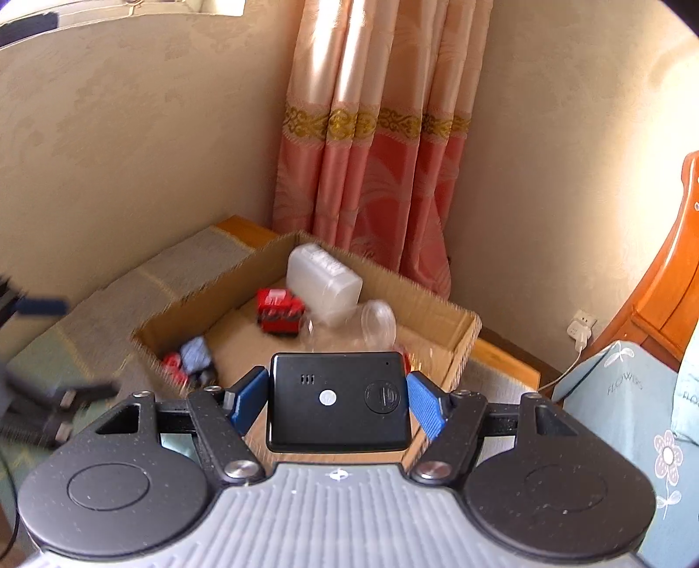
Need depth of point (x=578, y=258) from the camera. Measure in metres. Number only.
0.820

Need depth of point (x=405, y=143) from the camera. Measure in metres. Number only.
0.588

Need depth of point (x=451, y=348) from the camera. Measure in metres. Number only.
0.373

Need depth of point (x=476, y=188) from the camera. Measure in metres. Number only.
0.909

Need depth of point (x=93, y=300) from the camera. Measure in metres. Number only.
0.343

